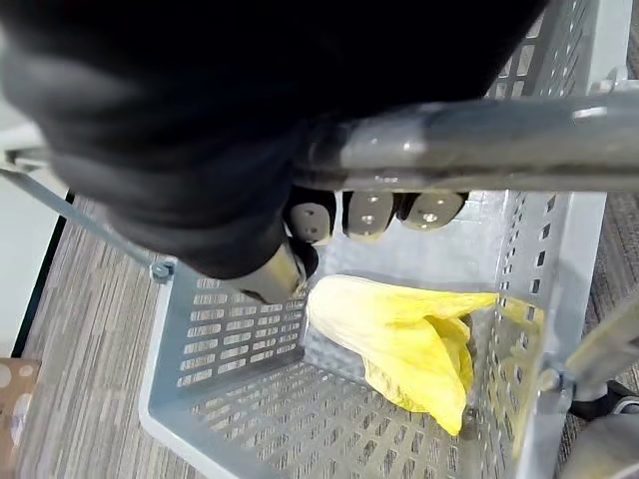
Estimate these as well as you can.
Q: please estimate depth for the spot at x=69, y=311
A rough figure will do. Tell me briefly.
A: Somewhere near 49 inches.
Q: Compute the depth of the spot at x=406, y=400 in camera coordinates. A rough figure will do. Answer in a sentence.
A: It's 12 inches away.
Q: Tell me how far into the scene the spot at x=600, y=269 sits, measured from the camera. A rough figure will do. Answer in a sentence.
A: I'd say 18 inches.
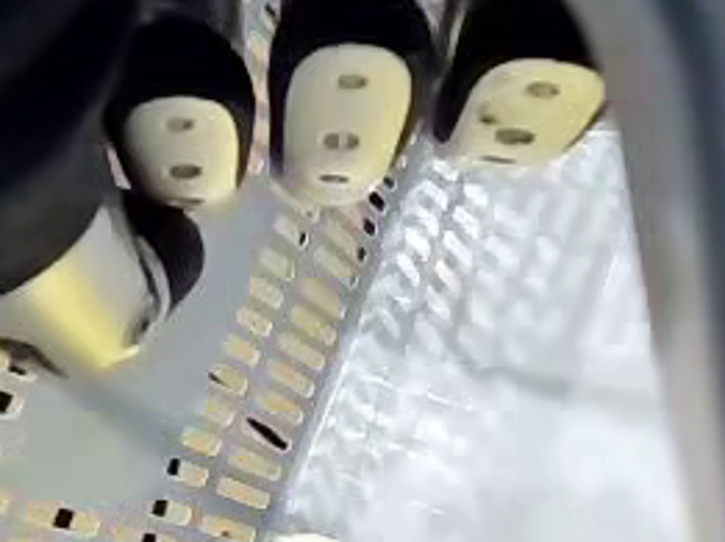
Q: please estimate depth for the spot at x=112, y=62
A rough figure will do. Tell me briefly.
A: Somewhere near 3 inches.
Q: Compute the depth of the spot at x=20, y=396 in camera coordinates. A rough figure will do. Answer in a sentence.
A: It's 10 inches away.
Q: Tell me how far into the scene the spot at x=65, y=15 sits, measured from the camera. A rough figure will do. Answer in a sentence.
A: I'd say 2 inches.
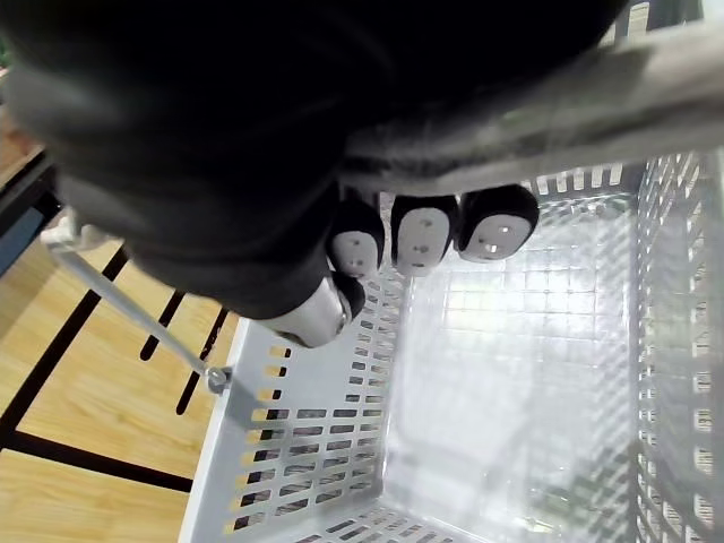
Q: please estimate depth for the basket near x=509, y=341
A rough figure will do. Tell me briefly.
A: Somewhere near 12 inches.
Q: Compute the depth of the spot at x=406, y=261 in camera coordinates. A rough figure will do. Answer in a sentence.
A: It's 4 inches away.
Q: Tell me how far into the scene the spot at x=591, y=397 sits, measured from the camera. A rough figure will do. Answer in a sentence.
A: I'd say 10 inches.
